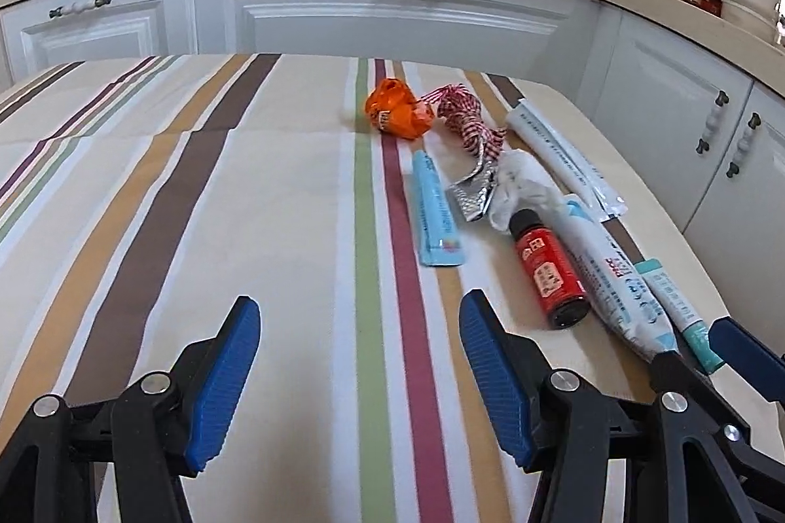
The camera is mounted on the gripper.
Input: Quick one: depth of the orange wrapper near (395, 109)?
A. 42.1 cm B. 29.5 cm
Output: B.
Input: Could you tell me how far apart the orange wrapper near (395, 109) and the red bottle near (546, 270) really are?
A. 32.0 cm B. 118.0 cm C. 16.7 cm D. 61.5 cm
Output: C.
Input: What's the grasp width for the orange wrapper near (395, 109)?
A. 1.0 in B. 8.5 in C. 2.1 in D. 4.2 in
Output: C.
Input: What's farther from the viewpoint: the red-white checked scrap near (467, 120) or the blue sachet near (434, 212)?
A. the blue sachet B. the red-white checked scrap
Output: B.
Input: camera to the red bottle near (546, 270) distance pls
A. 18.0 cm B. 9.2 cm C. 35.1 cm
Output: A.
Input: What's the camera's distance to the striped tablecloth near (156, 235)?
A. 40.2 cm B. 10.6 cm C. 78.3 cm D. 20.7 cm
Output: D.
